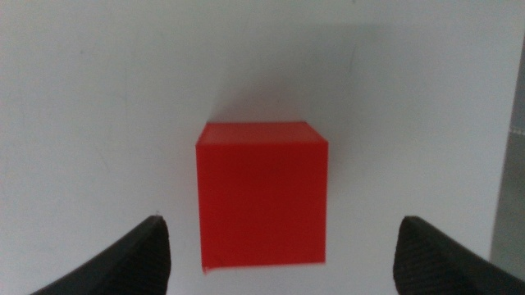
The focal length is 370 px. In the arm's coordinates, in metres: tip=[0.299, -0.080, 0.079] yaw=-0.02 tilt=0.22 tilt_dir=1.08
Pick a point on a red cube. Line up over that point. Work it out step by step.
Red cube: at (262, 192)
Going straight down, the gripper lands at: (272, 226)
Gap right in the picture ≈ -0.004 m
Gap up in the picture ≈ 0.014 m
Picture right, in the arm's axes = (cos(yaw), sin(yaw)) = (cos(-0.02), sin(-0.02)) = (1.000, -0.020)
Picture up, in the arm's axes = (-sin(yaw), cos(yaw)) = (0.020, 1.000)
Move = gap right × picture right + gap up × picture up = -0.004 × (1.000, -0.020) + 0.014 × (0.020, 1.000) = (-0.004, 0.014) m
New position = tip + move = (0.299, -0.080) + (-0.004, 0.014) = (0.295, -0.066) m
Length of the move = √((-0.004)² + 0.014²) = 0.015 m
Lined up before the move (within 0.02 m)? 0.015 < 0.02, so yes
